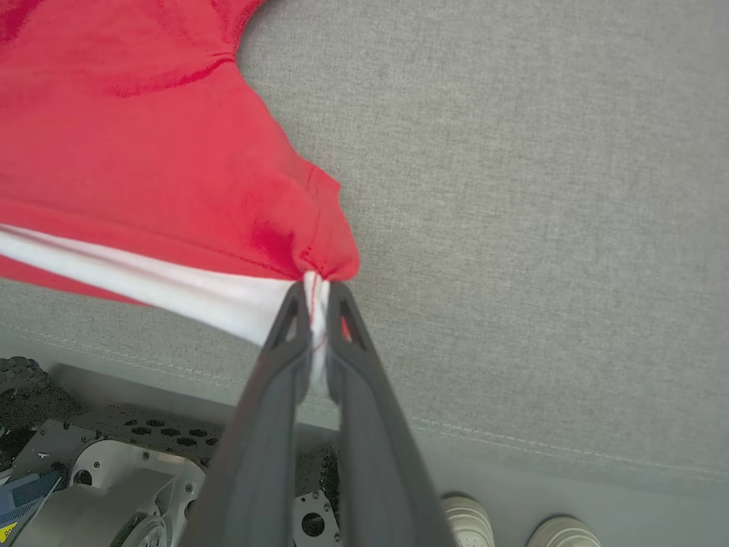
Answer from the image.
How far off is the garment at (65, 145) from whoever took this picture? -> 18.8 centimetres.
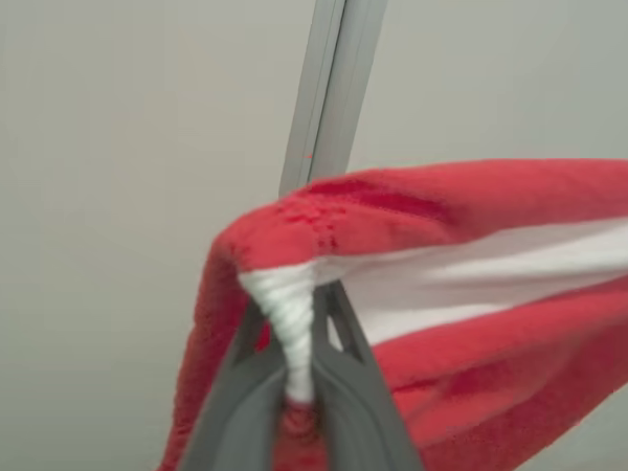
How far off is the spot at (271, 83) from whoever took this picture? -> 46.2 centimetres.
